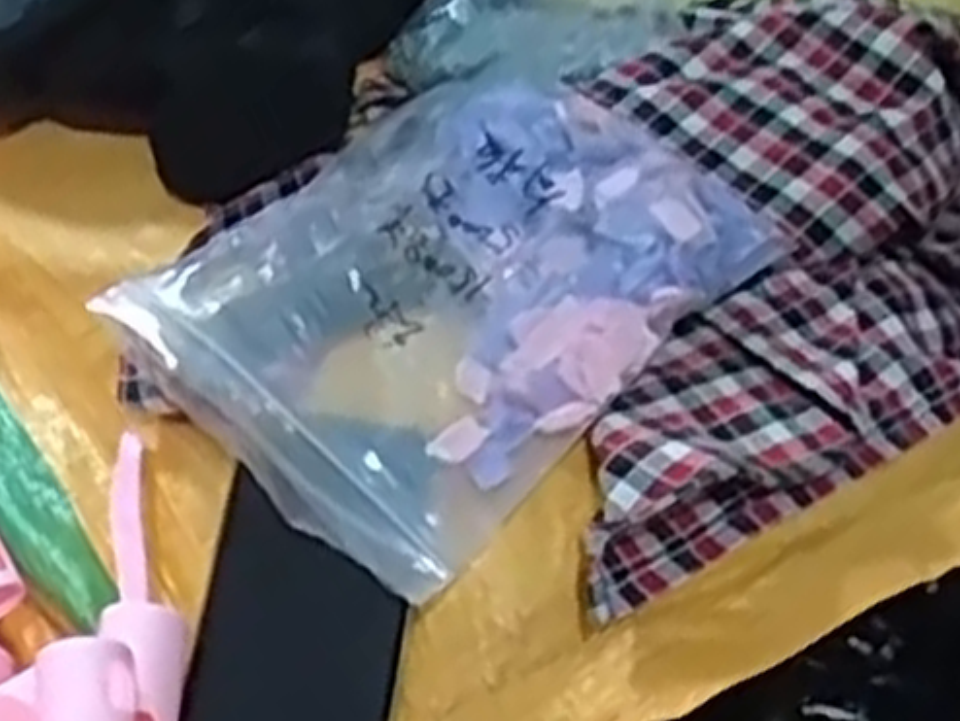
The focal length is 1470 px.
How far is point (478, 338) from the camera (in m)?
0.554
